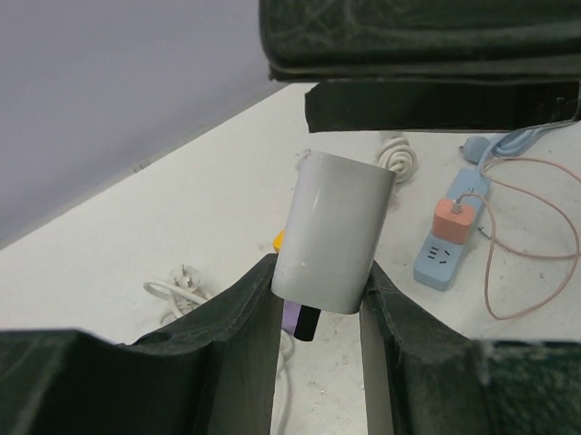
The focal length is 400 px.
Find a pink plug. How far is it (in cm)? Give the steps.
Position in the image: (453, 217)
Edges: (434, 215), (470, 227)
Size in pixels = √((470 - 434)² + (227 - 215)²) = 38 px
Real size ≈ 4.0 cm
Distance = focal length · real size / size in pixels = 400 · 4.0 / 38 = 42.1 cm
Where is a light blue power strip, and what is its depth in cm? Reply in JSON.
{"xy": [439, 256], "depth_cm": 45.7}
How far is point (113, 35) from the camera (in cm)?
52.5
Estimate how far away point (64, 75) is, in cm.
51.6
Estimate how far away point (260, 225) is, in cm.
54.4
